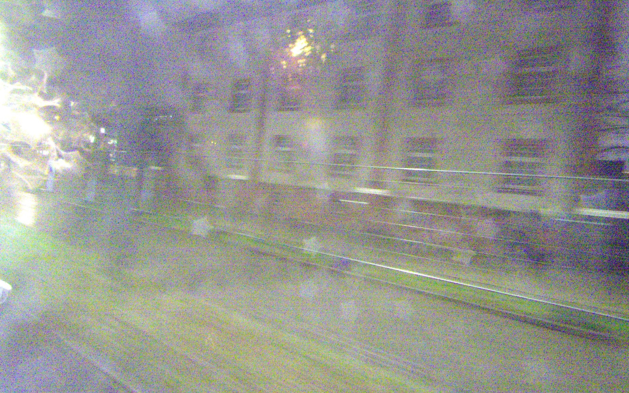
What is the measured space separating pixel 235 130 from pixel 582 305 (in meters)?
18.3

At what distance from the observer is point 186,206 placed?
15.2m

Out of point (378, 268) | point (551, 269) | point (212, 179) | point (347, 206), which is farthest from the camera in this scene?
point (212, 179)

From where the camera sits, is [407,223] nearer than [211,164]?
Yes

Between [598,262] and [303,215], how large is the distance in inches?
468

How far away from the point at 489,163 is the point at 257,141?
480 inches

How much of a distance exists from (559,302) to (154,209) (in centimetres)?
1190

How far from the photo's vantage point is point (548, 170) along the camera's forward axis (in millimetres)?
11779

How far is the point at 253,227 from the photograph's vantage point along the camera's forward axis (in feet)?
33.6

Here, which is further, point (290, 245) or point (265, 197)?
point (265, 197)

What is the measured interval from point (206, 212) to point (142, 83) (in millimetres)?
10451

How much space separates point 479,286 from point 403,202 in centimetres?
928

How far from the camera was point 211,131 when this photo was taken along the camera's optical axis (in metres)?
21.0

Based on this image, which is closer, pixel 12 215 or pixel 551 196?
pixel 12 215

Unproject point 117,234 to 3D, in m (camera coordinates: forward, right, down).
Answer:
(3.66, -2.25, 0.32)

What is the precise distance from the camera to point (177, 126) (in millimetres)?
22765

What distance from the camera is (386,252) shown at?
848cm

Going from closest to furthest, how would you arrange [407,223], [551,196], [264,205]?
1. [551,196]
2. [407,223]
3. [264,205]

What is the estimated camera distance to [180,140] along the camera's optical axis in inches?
888

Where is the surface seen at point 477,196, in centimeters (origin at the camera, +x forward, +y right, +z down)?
(1292, 647, -35)

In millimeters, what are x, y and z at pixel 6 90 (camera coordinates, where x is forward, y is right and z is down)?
(6858, -6560, -2340)

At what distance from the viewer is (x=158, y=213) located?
10112 millimetres

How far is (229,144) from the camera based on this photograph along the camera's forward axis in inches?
797
